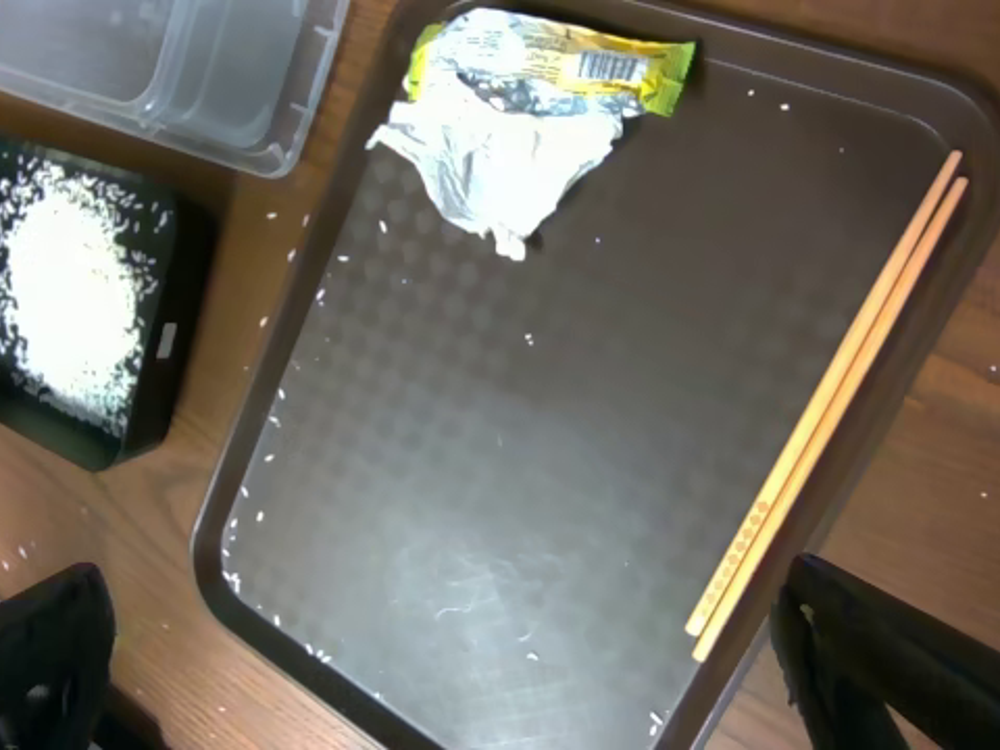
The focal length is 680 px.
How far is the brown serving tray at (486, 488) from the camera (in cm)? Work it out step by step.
Actual size: about 30.7 cm
Edges: (299, 265), (852, 480)
Size in the image = sqrt((852 - 299)^2 + (480 - 265)^2) = 593 px
Distance = focal length * actual size / size in the image = 680 * 30.7 / 593 = 35.2 cm
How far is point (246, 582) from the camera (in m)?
0.425
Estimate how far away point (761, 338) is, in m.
0.312
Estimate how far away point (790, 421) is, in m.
0.307
